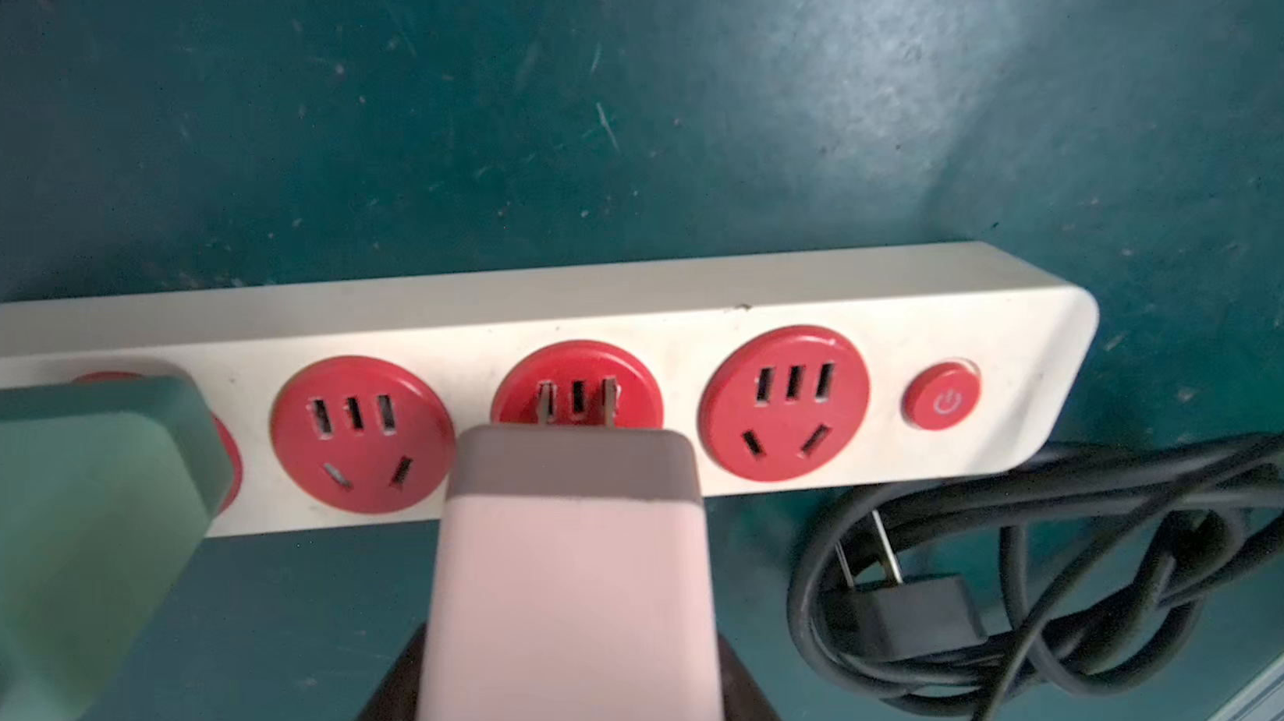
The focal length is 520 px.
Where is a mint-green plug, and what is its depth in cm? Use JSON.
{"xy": [34, 537], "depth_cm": 6.7}
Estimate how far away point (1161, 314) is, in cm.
14.7
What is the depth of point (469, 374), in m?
0.10
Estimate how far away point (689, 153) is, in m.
0.11
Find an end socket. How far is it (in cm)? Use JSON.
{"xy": [233, 450], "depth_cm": 10.9}
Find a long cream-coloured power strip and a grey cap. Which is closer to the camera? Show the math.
Long cream-coloured power strip: pixel (640, 312), depth ≈ 10.3 cm
Grey cap: pixel (576, 464), depth ≈ 8.2 cm
Comparison: 8.2 < 10.3
Closer to the camera: grey cap
